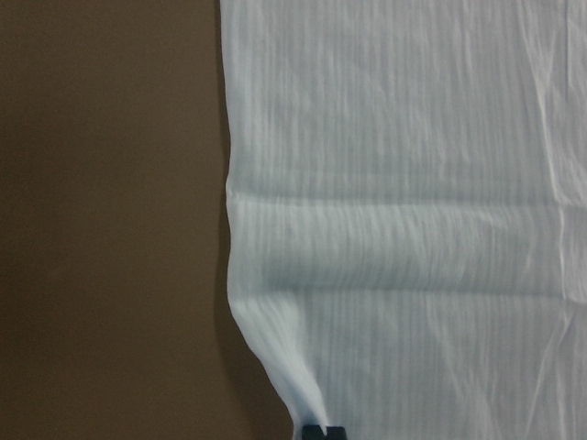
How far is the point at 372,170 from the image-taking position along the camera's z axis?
0.637ft

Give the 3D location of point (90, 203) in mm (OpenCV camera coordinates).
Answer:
(-85, -8, 179)

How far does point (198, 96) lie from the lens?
19.2cm

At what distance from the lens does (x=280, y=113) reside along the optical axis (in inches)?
7.63

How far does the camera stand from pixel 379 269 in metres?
0.188

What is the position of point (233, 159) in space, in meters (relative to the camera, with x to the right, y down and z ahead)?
(-0.027, -0.028, 0.188)

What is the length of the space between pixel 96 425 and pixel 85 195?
0.092m

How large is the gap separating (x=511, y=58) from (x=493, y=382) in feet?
0.508

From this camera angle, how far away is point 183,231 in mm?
181

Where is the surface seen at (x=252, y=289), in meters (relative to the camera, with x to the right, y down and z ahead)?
(-0.017, 0.028, 0.179)

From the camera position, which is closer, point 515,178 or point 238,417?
point 238,417

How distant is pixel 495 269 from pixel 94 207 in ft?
0.585

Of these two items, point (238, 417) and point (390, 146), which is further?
point (390, 146)

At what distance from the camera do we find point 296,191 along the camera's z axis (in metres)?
0.189

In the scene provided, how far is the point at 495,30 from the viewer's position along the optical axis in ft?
0.695

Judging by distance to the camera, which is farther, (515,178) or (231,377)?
(515,178)

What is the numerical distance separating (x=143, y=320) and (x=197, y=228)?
0.043 meters

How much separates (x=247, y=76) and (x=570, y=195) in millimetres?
163

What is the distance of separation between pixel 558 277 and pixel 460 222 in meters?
0.052

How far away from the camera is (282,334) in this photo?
0.575 feet

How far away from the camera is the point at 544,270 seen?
196 mm
